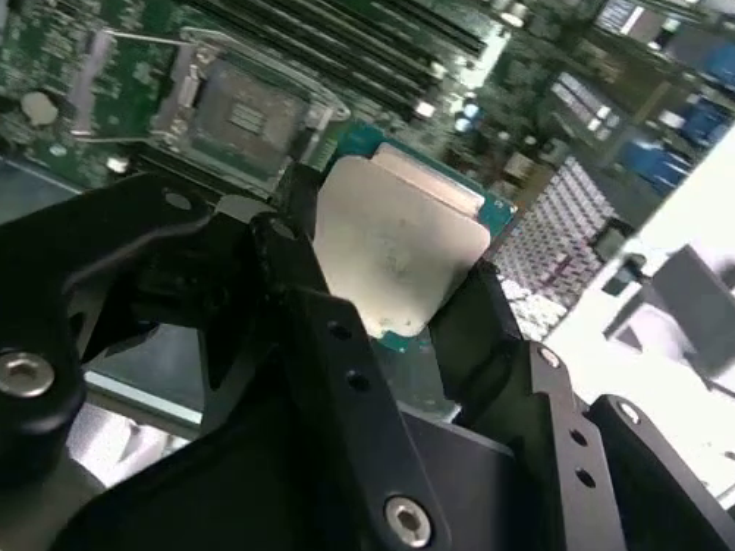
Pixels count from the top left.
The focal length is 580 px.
Query: Is the separation between pixel [346, 153] and the camera under 7 cm?
Result: no
Query: How far back from the lens is pixel [412, 491], in centimetres? Answer in a sentence.
Result: I'd say 6.5 cm.
Query: When you look at this picture and think about how far things are from the camera, which would you say is nearer, pixel [47, 481] or pixel [349, 318]? Answer in a sentence.
Result: Pixel [47, 481] sits closer.
